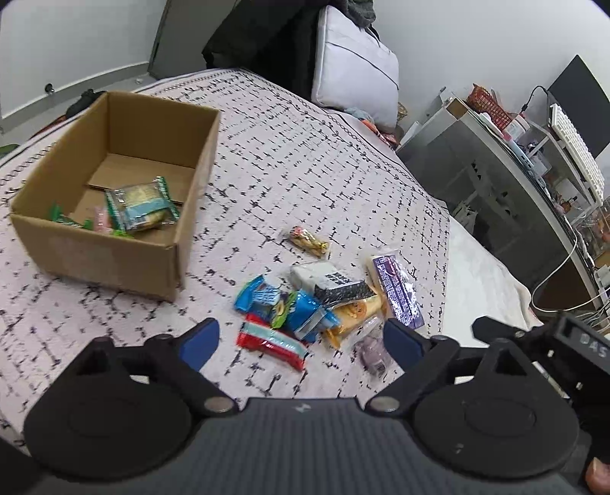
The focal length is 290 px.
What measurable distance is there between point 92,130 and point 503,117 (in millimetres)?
998

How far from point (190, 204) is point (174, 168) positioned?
160 millimetres

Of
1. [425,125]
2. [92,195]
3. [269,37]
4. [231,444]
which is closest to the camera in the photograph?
[231,444]

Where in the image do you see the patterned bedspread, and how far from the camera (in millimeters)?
[305,160], 460 millimeters

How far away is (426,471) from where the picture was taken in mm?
37

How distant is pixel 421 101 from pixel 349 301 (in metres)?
0.89

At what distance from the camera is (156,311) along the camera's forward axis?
23.2 centimetres

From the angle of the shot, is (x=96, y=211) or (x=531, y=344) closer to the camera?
(x=531, y=344)

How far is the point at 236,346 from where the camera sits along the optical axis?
9.70 inches

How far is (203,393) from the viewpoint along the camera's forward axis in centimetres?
6.3

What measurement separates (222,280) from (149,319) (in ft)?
0.28

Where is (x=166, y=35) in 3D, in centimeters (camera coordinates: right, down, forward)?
(-71.8, -115.7, 103.6)

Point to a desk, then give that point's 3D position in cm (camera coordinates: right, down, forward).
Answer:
(496,152), at (43.5, -22.7, 49.8)

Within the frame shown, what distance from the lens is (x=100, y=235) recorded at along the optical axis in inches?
5.96

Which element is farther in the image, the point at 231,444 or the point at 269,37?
the point at 269,37

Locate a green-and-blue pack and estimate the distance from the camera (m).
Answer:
[141,206], 0.246 m

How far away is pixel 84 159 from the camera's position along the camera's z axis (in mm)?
232

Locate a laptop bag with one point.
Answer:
(355, 65)

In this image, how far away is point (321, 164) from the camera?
1.570 feet

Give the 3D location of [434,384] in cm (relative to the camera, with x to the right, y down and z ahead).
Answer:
(3.8, 3.8, 6.9)

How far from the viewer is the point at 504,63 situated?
606mm

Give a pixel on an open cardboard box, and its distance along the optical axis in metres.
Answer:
(114,244), 0.159 metres
